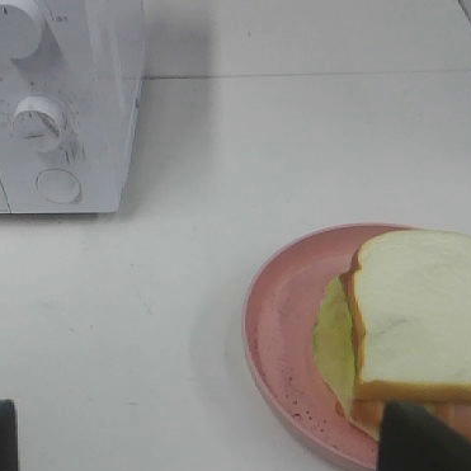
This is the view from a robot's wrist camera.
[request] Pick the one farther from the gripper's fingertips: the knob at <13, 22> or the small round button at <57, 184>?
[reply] the small round button
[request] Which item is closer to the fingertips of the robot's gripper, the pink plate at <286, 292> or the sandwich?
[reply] the sandwich
